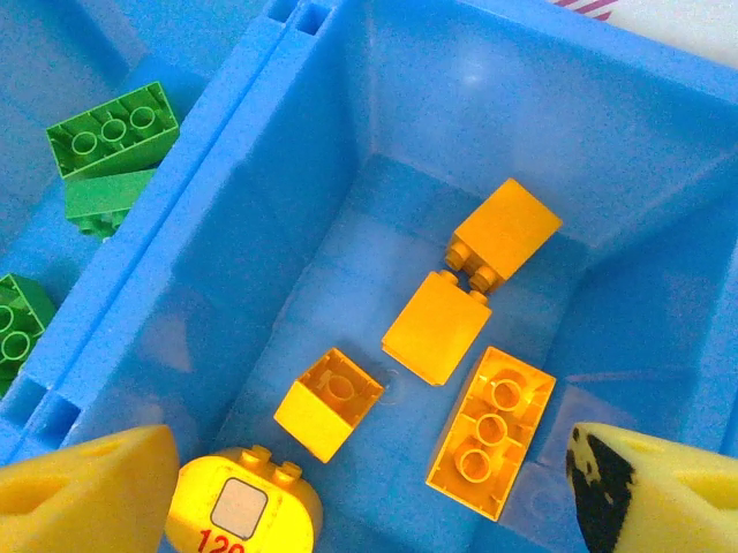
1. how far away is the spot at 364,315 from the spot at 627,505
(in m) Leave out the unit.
0.160
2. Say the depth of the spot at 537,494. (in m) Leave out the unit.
0.161
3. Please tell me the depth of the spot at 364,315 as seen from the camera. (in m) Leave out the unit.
0.226
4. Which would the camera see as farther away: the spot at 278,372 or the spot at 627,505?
spot at 278,372
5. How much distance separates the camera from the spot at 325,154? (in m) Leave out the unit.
0.186
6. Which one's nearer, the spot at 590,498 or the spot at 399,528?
spot at 590,498
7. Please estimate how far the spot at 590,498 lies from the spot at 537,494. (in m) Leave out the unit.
0.088
